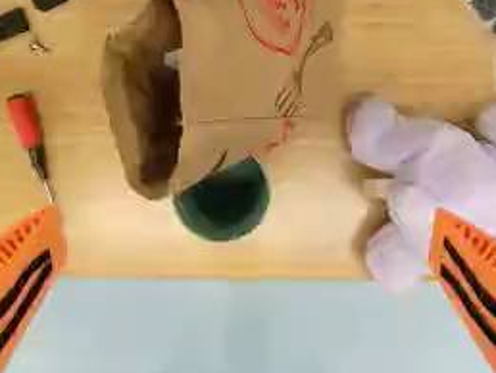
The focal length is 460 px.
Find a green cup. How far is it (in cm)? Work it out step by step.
Position in the image: (222, 208)
Edges: (185, 226), (268, 184)
Size in the image = √((268 - 185)² + (226 - 184)²) = 93 px
Physical size ≈ 8.3 cm
Distance = focal length × physical size / size in the image = 460 × 8.3 / 93 = 41.1 cm
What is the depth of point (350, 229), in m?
0.57
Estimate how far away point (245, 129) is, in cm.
32.5
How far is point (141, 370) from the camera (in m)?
1.25
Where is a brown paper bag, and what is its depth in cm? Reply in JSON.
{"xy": [222, 64], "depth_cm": 31.0}
